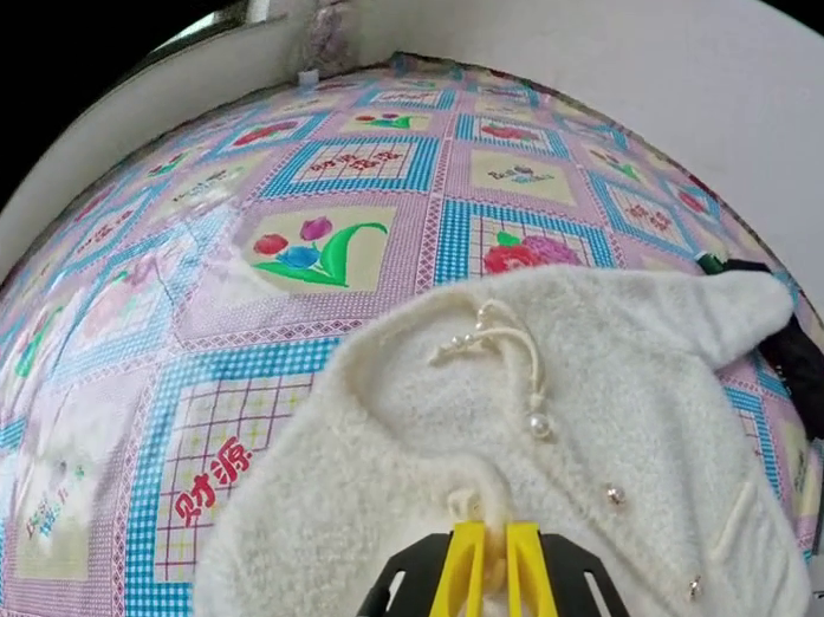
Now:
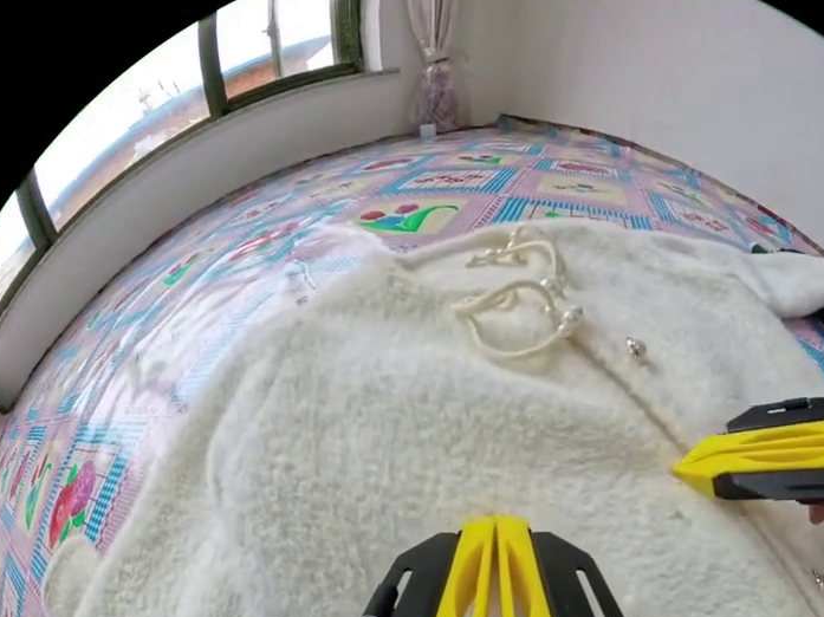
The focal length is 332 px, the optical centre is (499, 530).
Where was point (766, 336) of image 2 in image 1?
[716, 422]
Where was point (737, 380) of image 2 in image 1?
[689, 488]
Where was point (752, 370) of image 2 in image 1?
[700, 468]
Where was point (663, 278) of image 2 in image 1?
[632, 357]
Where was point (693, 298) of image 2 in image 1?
[657, 383]
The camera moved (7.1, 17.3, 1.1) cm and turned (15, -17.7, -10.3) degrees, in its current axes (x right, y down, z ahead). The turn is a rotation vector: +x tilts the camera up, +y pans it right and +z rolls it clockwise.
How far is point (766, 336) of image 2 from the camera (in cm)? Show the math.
In image 1: (716, 422)
Lens distortion: too large to triangulate
Depth ≈ 20.9 cm
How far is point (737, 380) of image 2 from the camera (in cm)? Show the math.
In image 1: (689, 488)
Lens distortion: too large to triangulate
Depth ≈ 19.2 cm
